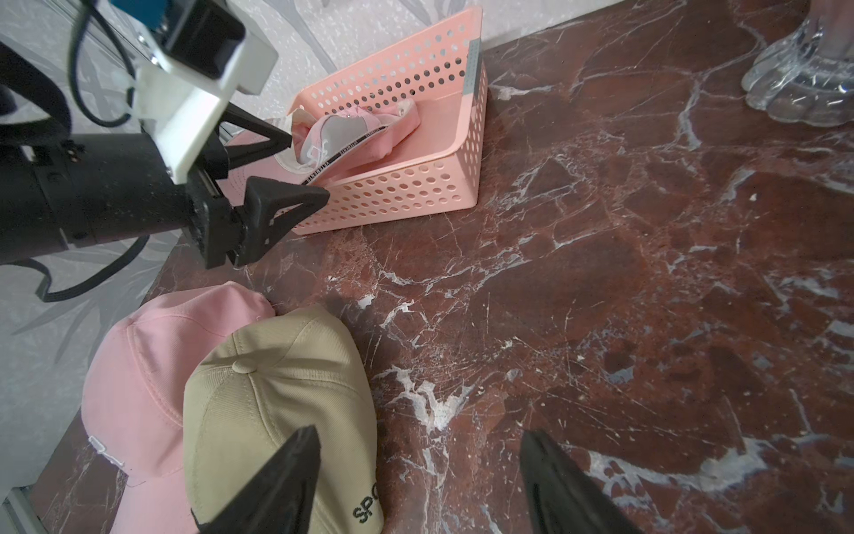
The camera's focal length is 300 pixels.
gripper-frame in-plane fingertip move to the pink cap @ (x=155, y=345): left by 24.8 centimetres; down by 9.8 centimetres
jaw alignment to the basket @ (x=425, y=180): right by 0.5 centimetres; up by 3.0 centimetres
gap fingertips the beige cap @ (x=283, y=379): 16.3 centimetres
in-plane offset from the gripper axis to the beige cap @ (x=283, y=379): left by 10.1 centimetres; down by 7.9 centimetres
